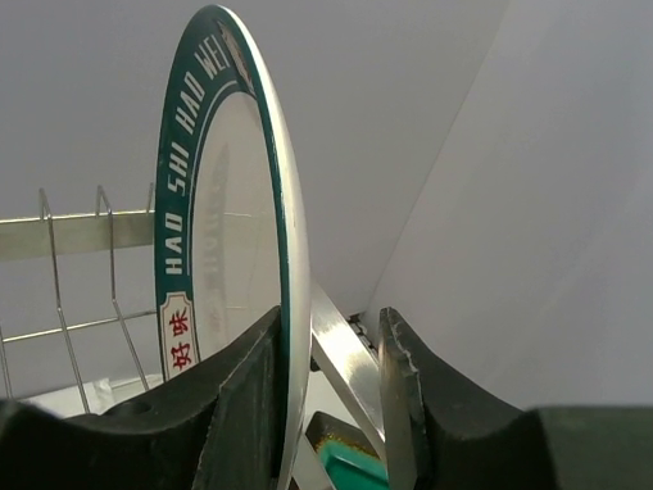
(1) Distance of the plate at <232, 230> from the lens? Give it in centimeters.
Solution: ~22.7 cm.
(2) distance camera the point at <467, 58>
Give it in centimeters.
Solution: ~60.0 cm.
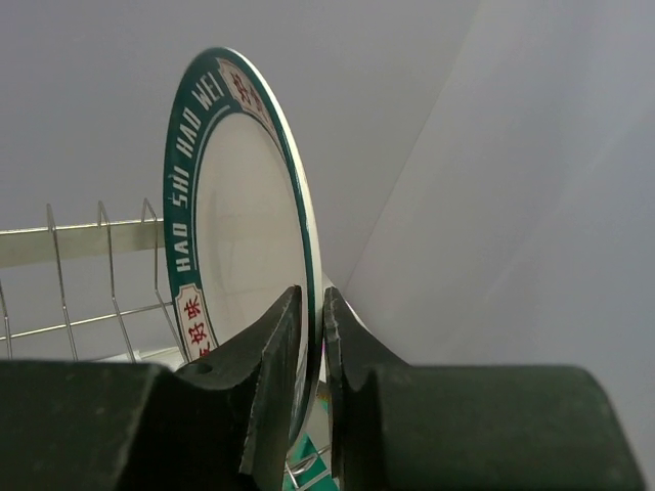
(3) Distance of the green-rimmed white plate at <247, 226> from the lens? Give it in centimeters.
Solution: ~21.8 cm.
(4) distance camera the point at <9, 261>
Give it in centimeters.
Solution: ~24.3 cm.
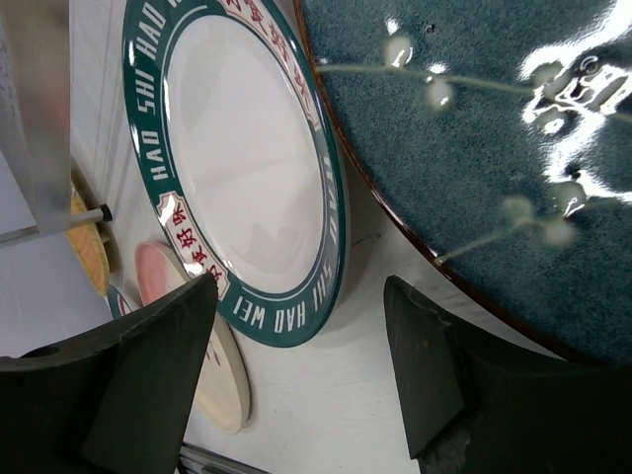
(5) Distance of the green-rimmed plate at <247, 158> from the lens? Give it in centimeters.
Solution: ~21.2 cm.
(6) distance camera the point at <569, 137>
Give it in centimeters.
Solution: ~8.9 cm.
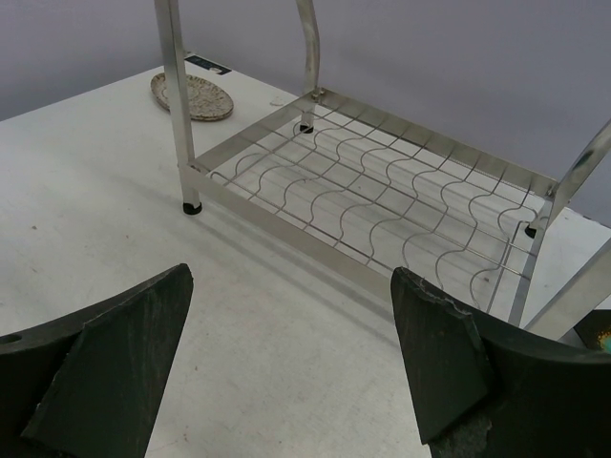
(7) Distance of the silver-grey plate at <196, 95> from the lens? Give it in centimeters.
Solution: ~67.1 cm.
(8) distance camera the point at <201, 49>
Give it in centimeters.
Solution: ~81.2 cm.
